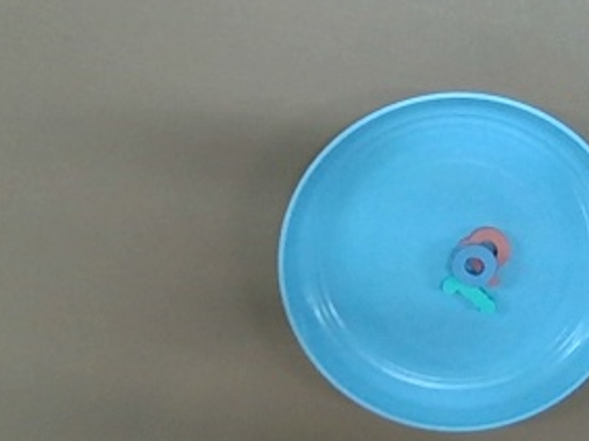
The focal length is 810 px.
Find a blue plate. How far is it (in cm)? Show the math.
Location: (438, 352)
Endpoints: (457, 94), (457, 429)
Apparent span = 429 - 94 = 335 px
Physical span: about 19.6 cm
Distance from the camera = focal length * physical span / apparent span = 810 * 19.6 / 335 = 47.4 cm
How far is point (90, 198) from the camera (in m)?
0.483
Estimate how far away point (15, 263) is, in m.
0.498
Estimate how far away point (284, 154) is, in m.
0.465
